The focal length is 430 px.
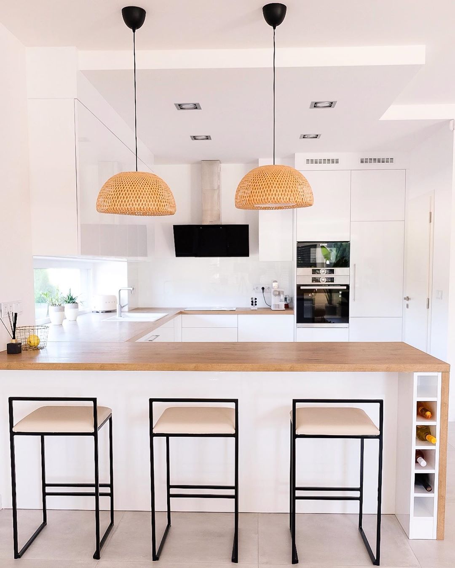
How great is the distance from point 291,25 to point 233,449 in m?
2.41

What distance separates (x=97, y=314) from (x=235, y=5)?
3317 millimetres

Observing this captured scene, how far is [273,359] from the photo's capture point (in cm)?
222

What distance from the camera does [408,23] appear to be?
2383mm

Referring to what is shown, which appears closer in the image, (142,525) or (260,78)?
(142,525)

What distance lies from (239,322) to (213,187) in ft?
5.30

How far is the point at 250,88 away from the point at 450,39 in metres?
1.25

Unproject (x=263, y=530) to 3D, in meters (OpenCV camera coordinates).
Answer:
(0.19, 1.31, 2.27)

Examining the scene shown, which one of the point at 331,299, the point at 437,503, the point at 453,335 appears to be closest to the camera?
the point at 437,503

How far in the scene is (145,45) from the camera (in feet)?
8.59

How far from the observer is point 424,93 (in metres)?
3.38

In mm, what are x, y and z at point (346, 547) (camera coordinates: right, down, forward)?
(592, 1317, 2133)

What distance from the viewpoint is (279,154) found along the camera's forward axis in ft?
15.5

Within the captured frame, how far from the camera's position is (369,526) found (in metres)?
2.29

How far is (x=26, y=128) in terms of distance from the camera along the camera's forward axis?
106 inches

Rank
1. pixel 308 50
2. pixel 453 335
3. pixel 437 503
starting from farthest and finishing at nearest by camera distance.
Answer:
pixel 453 335 > pixel 308 50 > pixel 437 503

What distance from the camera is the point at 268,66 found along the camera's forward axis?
8.67 ft

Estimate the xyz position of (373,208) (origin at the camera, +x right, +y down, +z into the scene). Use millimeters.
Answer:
(1615, -834, 4742)

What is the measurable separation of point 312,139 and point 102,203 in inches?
108

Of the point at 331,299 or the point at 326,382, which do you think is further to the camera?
the point at 331,299

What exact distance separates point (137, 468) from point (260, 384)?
2.82ft

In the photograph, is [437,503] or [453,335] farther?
[453,335]

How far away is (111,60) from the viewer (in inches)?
105
